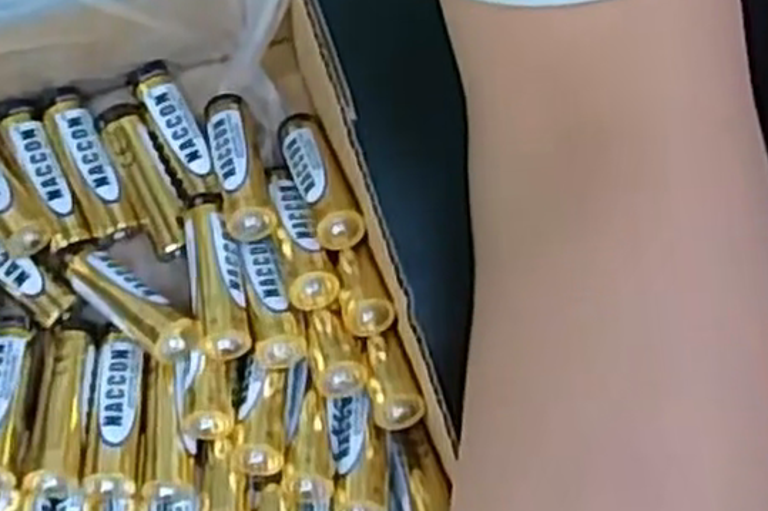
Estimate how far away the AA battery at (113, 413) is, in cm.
26.7
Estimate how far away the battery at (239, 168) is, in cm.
28.9
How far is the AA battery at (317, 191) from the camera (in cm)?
28.6
